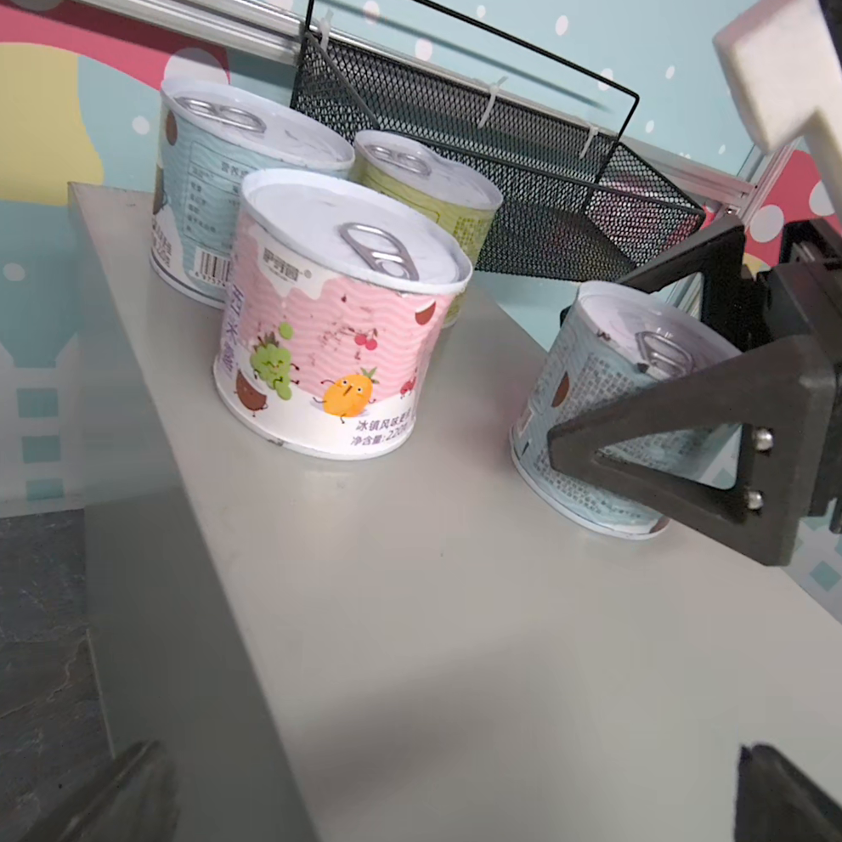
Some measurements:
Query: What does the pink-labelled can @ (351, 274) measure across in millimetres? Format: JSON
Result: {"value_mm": 63}
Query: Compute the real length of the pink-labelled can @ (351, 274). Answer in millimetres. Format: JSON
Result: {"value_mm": 93}
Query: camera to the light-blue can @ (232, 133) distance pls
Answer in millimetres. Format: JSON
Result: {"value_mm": 206}
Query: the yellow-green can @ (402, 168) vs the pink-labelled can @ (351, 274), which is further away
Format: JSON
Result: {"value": "yellow-green can"}
